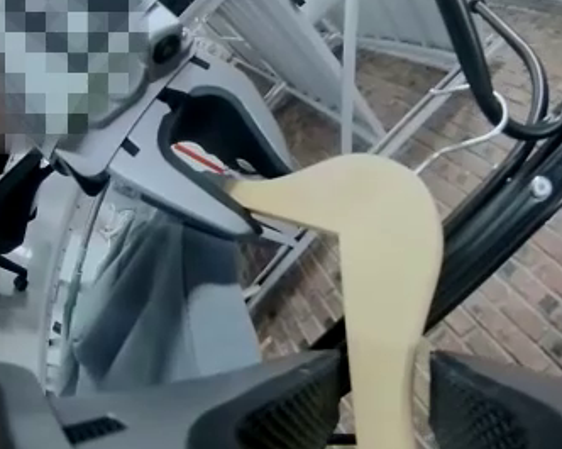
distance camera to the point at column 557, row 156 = 3 inches.
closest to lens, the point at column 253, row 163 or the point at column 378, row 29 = The point at column 253, row 163.
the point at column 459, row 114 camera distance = 25 inches.
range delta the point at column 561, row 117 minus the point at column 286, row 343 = -30 inches.
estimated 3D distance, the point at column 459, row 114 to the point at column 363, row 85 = 20 inches.
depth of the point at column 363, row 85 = 40 inches.
